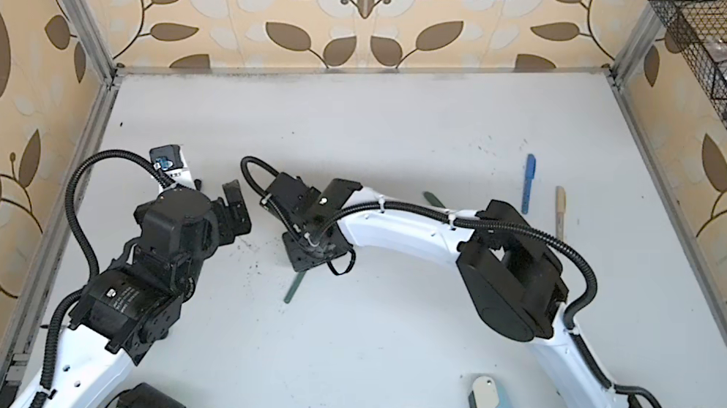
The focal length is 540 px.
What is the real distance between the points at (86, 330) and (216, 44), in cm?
79.8
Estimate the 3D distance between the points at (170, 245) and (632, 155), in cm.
94.1
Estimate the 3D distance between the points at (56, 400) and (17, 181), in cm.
58.9
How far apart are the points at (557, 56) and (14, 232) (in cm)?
115.1
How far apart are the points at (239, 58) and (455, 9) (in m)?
0.490
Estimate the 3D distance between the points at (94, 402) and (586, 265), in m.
0.465
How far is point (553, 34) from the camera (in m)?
1.179
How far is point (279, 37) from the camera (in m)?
1.193
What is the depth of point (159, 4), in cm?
112.0
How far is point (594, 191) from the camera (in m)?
1.021
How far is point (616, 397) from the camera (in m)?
0.629
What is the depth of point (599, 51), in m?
1.217
